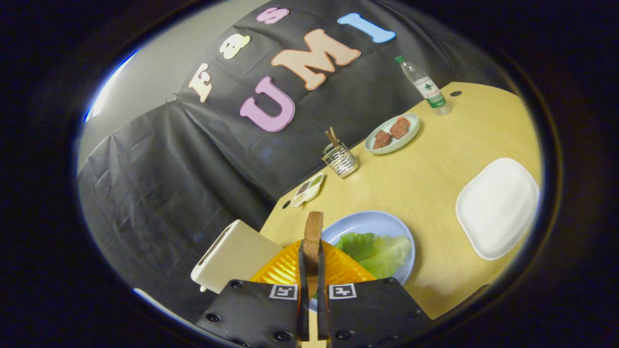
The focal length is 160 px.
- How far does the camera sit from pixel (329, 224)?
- approx. 37.1 centimeters
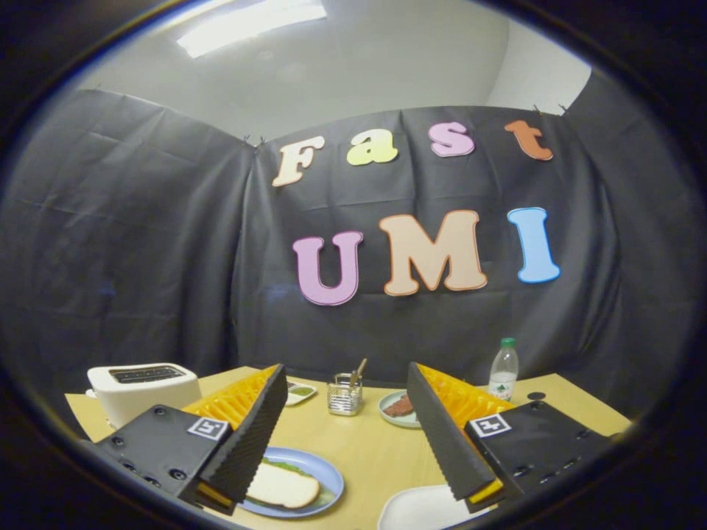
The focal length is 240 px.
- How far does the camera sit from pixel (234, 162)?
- approx. 120.1 centimeters
